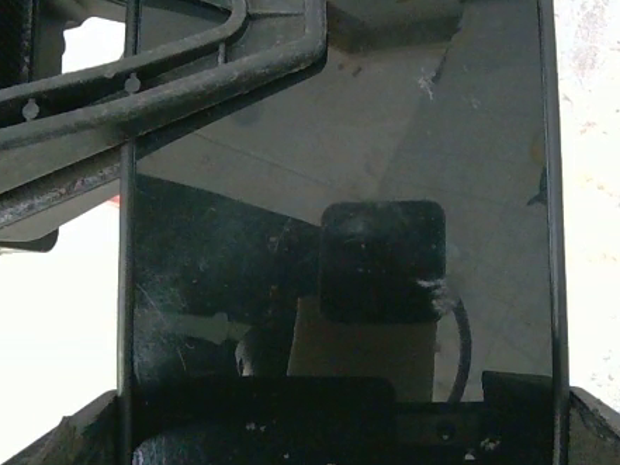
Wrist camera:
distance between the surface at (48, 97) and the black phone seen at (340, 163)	5 cm.
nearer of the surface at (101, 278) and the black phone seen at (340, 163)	The black phone seen at (340, 163).
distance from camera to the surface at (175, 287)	9 cm.
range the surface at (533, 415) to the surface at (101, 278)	34 cm.
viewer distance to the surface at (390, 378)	9 cm.
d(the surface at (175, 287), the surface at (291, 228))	2 cm.
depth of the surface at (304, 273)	9 cm.
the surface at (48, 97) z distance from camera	8 cm.
